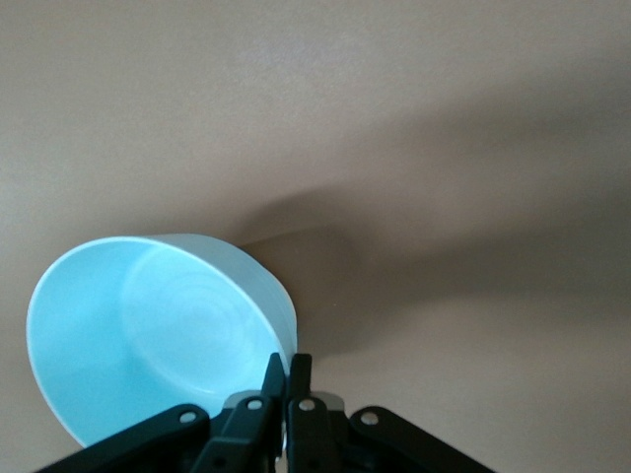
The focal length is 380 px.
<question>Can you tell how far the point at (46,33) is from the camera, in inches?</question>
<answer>9.9</answer>
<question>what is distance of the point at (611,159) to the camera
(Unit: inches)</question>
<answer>7.8</answer>
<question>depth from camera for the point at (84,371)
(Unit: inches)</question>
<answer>7.0</answer>
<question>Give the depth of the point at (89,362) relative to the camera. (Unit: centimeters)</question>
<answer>18.1</answer>
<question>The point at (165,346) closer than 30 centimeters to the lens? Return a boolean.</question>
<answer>true</answer>
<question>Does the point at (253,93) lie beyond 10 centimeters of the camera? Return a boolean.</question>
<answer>true</answer>
